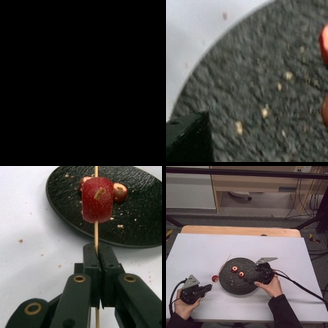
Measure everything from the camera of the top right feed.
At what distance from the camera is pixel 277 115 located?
185 mm

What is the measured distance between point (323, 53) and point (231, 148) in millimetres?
79

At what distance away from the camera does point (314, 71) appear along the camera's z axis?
192 millimetres

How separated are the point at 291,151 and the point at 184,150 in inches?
3.82

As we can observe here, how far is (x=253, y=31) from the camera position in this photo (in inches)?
8.81

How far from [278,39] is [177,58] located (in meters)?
0.098

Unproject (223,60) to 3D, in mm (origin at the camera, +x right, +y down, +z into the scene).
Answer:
(-15, -14, 219)

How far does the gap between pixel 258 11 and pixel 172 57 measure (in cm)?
9.0

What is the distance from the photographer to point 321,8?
0.695 feet

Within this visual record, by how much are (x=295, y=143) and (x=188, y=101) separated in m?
0.077

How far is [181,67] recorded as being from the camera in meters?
0.264

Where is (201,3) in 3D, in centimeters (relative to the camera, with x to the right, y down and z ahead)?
(-4.1, -7.3, 30.9)

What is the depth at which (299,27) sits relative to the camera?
0.213 metres

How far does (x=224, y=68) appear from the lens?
215 millimetres

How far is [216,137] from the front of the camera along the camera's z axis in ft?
0.621

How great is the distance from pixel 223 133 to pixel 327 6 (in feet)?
0.369

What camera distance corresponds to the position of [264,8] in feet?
0.750

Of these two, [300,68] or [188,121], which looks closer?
[188,121]

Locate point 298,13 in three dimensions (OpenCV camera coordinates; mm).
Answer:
(37, -49, 218)

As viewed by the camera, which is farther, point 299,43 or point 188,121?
point 299,43
